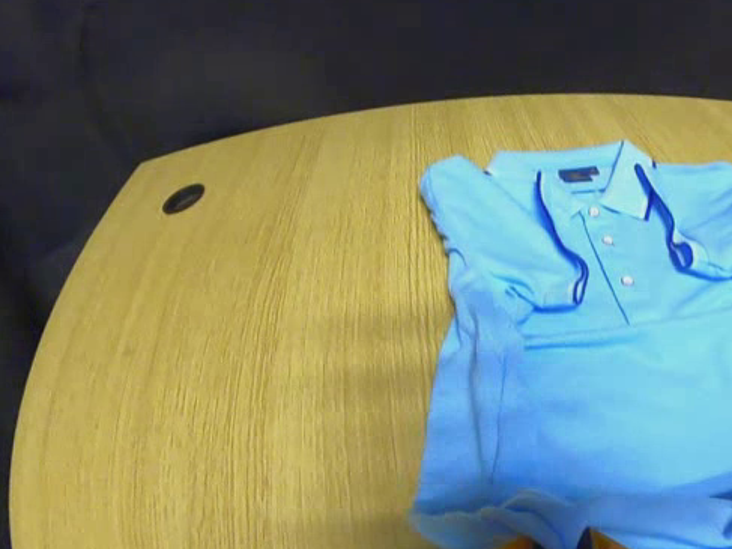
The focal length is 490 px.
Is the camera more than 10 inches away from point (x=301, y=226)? Yes
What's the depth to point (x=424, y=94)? 23.8 inches
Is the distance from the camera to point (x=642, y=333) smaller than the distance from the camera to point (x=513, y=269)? Yes
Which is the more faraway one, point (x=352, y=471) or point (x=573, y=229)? Point (x=573, y=229)
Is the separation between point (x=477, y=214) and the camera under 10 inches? No
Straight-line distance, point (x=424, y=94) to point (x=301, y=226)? 11.1 inches
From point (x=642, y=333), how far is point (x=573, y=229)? 5.3 inches
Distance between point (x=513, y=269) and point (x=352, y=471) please 7.6 inches
